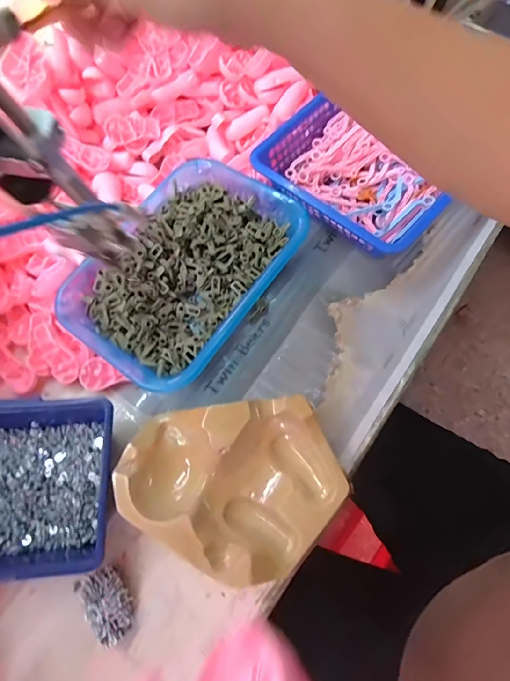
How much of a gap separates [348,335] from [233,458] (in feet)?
0.587

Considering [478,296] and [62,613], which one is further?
[478,296]

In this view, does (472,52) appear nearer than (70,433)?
Yes

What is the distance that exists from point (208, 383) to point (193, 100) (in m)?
0.397

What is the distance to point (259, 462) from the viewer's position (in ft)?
1.162

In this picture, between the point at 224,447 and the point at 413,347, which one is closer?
the point at 224,447

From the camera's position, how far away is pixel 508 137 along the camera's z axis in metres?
0.210

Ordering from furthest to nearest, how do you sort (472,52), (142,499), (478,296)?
1. (478,296)
2. (142,499)
3. (472,52)

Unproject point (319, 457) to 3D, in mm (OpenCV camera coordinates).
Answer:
(58, 105, 336)

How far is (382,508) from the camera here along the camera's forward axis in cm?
52.2

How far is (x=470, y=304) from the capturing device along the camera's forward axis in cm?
115.4

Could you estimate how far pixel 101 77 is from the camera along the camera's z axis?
494 mm

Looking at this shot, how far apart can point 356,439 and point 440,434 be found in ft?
0.726

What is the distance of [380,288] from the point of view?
0.430 metres

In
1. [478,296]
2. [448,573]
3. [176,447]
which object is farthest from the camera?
[478,296]

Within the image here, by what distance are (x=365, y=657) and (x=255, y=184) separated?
0.538 m

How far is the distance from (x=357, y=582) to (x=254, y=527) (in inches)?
9.35

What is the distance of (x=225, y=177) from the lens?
17.32 inches

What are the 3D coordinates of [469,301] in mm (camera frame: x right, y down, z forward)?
(665, -120, 1162)

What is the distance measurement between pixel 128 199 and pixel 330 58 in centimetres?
35.5

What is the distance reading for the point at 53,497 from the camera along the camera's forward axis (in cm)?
36.1

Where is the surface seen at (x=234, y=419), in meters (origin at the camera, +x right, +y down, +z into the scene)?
(-0.018, 0.071, 0.336)

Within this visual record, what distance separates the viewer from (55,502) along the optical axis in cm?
35.9
